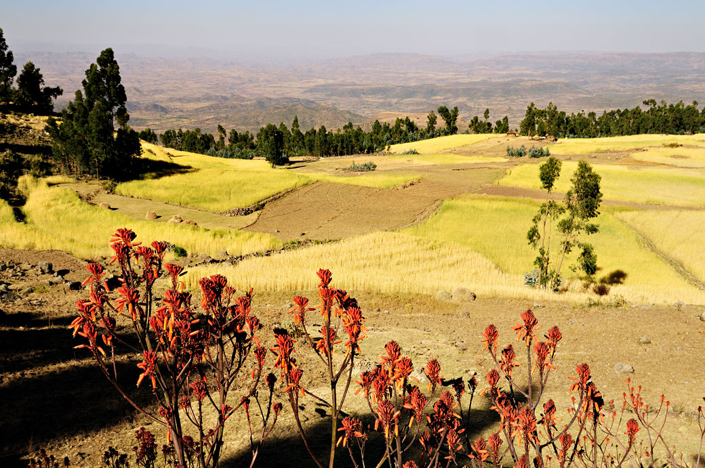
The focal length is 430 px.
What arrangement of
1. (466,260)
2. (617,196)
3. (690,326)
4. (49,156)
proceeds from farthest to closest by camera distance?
1. (49,156)
2. (617,196)
3. (466,260)
4. (690,326)

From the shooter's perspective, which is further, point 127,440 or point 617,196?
point 617,196

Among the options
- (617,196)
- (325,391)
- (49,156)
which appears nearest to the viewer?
(325,391)

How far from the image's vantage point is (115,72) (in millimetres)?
47438

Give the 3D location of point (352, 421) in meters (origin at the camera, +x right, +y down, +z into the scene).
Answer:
(0.00, 1.76, 4.02)

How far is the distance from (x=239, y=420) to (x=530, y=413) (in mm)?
6582

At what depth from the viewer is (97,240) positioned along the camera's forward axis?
2416cm

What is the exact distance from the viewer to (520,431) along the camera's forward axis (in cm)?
329

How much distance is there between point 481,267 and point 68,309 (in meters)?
18.4

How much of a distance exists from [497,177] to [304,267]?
125 ft

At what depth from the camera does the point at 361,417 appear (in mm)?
8453

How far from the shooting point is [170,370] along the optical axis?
12.2ft

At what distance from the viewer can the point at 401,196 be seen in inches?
1628

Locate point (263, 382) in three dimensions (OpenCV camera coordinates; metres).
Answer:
(-2.06, 3.43, 9.91)

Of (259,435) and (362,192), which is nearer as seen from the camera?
(259,435)

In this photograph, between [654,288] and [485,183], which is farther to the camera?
[485,183]

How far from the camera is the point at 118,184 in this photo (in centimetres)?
4216

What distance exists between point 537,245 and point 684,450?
20.4 meters

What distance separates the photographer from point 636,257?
2506 cm

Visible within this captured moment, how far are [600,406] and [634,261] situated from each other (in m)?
24.7

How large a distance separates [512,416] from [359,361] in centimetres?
809

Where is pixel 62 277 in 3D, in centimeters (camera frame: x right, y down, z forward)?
(-1190, 178, 1761)

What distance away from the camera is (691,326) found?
508 inches
